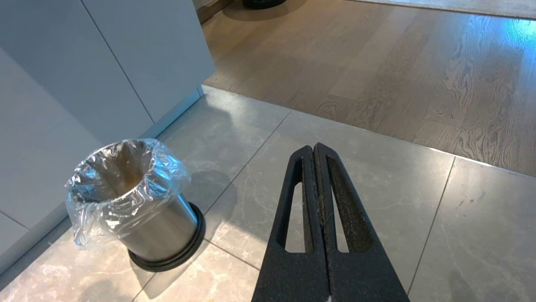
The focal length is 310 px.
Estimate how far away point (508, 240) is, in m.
0.743
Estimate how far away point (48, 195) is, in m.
0.855
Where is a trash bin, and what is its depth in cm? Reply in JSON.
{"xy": [135, 205], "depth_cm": 62.3}
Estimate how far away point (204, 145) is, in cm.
110.6
